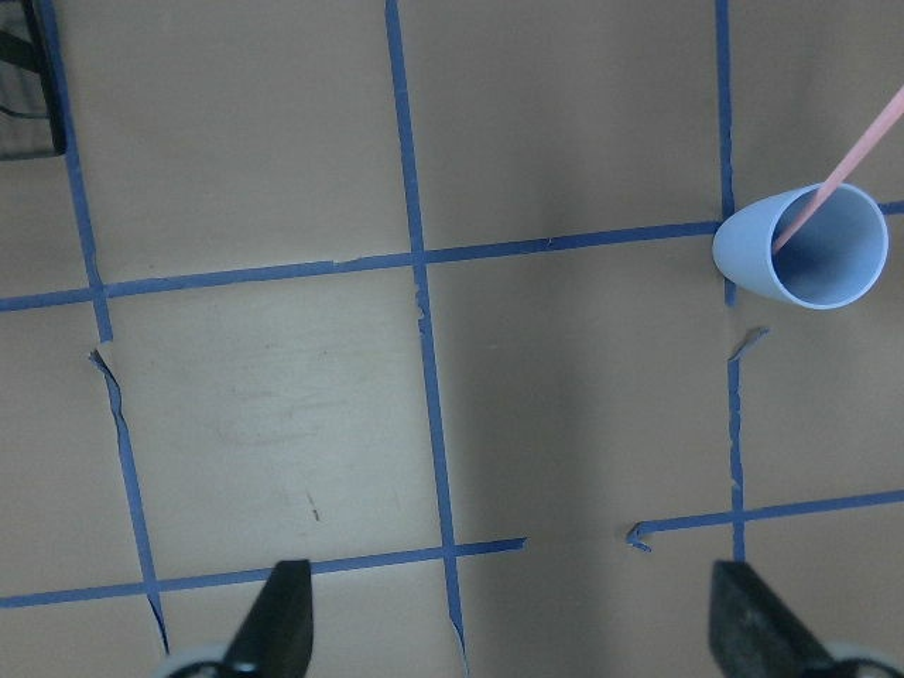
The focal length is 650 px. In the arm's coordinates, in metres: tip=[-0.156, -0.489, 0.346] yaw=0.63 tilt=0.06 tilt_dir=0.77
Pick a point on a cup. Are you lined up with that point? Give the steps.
Cup: pixel (829, 264)
Spot straight below the gripper: (449, 368)
Gap right in the picture ≈ 0.263 m
Gap up in the picture ≈ 0.073 m
Picture right, in the arm's axes = (cos(yaw), sin(yaw)) = (cos(0.63), sin(0.63)) = (0.808, 0.589)
Picture up, in the arm's axes = (-sin(yaw), cos(yaw)) = (-0.589, 0.808)
Move = gap right · picture right + gap up · picture up = 0.263 · (0.808, 0.589) + 0.073 · (-0.589, 0.808) = (0.170, 0.214) m
Target = tip + move = (-0.156, -0.489) + (0.170, 0.214) = (0.014, -0.275) m
Distance to move = √(0.170² + 0.214²) = 0.273 m
Lined up (within 0.02 m)? 0.273 ≥ 0.02, so no
